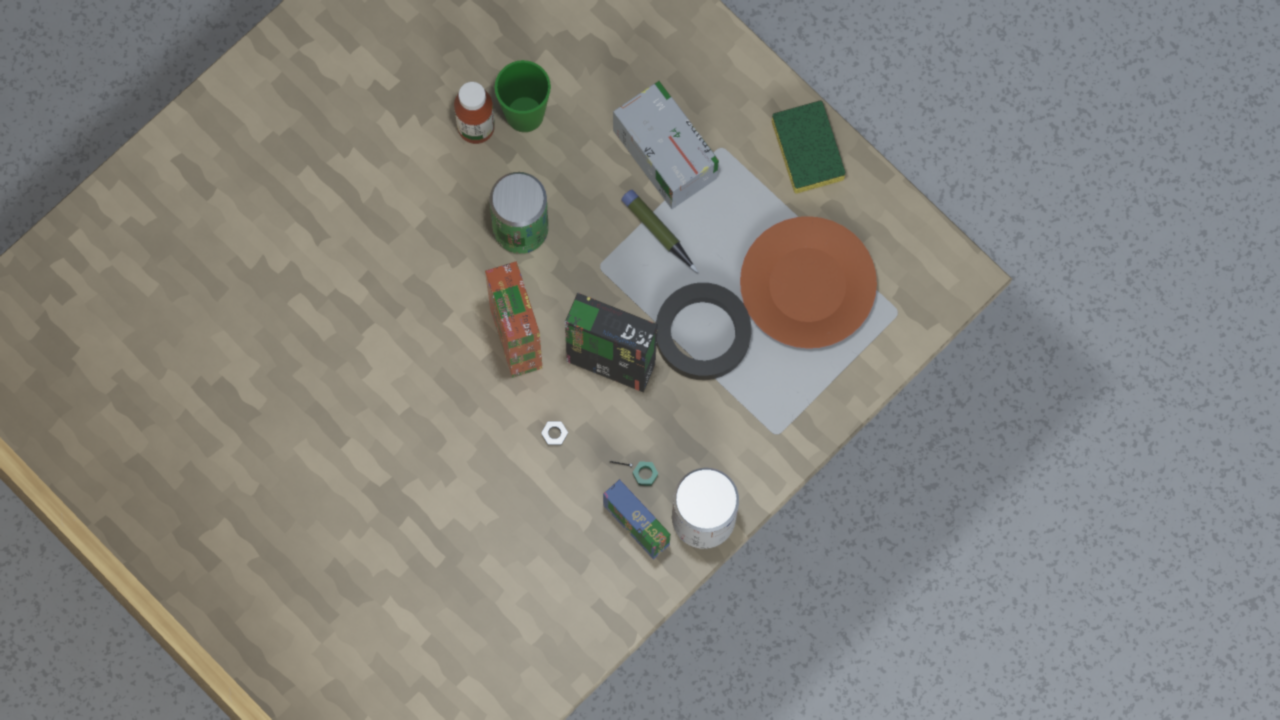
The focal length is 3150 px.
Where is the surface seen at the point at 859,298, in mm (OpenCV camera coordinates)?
(258, -72, 3692)

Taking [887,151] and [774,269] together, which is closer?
[774,269]

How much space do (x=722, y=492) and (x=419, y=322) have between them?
0.43m

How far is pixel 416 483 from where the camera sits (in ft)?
11.97

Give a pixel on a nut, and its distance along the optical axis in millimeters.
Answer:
(644, 481), 3638 millimeters

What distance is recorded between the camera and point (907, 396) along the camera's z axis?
4.45 m

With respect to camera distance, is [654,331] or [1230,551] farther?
[1230,551]

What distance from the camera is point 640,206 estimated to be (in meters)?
3.71

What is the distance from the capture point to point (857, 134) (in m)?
3.76

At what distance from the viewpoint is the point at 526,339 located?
352.8cm

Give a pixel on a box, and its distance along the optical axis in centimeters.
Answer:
[610, 342], 350.9 centimeters

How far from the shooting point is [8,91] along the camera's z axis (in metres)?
4.54

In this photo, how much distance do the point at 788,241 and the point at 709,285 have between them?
111mm

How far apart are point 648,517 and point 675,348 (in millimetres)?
215

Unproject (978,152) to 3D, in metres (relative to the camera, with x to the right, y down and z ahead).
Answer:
(0.488, -0.299, 4.535)

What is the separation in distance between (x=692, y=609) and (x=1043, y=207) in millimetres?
773

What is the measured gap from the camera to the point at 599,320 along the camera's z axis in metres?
3.50

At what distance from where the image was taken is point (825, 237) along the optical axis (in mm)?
3711
